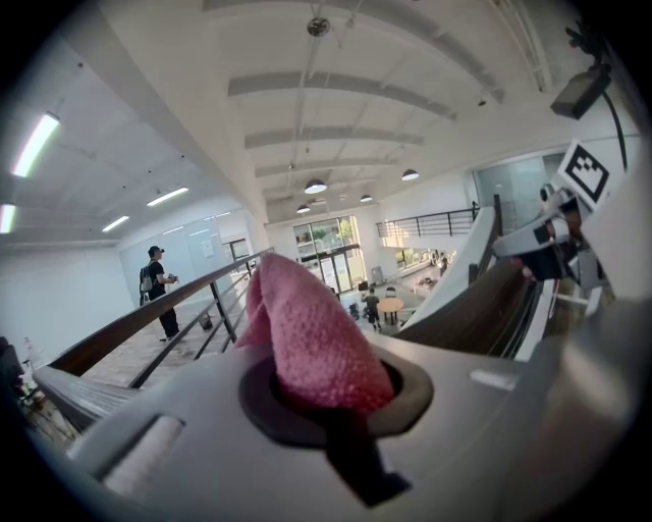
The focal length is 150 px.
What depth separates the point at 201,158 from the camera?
1.084 meters

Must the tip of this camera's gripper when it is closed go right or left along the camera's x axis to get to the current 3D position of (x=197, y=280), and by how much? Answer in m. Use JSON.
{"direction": "left", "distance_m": 0.927}

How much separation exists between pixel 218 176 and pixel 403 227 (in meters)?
6.959

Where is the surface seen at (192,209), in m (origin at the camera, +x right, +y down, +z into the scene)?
(-3.893, -1.291, 3.492)

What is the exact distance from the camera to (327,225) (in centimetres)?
797.6

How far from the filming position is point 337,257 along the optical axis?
8.261 m

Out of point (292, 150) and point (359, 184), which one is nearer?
point (292, 150)

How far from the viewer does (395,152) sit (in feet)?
15.670

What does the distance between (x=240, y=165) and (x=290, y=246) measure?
5.031 meters

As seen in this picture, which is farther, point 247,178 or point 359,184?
point 359,184

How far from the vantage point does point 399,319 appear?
16.675ft

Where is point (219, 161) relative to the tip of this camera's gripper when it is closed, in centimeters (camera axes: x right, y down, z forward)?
(-124.3, -112.0, 128.2)

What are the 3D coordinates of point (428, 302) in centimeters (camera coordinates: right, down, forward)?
(170.0, 80.8, 223.5)

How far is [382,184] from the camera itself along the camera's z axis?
665.6cm

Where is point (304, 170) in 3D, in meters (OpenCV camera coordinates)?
(-0.733, -2.690, 4.558)

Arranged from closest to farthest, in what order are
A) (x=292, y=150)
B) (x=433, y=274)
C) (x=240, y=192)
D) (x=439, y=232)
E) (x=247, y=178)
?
(x=240, y=192)
(x=247, y=178)
(x=292, y=150)
(x=439, y=232)
(x=433, y=274)

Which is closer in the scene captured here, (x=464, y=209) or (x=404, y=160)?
(x=464, y=209)

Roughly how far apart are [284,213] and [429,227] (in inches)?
246.89

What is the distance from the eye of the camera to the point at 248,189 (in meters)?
2.960

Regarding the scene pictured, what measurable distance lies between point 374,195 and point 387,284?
4.963 m

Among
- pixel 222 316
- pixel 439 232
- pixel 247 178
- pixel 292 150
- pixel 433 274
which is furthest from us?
pixel 433 274

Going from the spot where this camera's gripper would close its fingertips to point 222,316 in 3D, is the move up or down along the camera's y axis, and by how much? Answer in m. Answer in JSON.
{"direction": "down", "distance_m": 0.486}

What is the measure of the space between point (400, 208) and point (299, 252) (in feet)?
17.284

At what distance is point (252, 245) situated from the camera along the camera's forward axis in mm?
4097

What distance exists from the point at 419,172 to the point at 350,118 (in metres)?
3.316

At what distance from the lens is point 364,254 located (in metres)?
8.244

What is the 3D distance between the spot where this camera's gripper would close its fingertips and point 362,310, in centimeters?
697.7
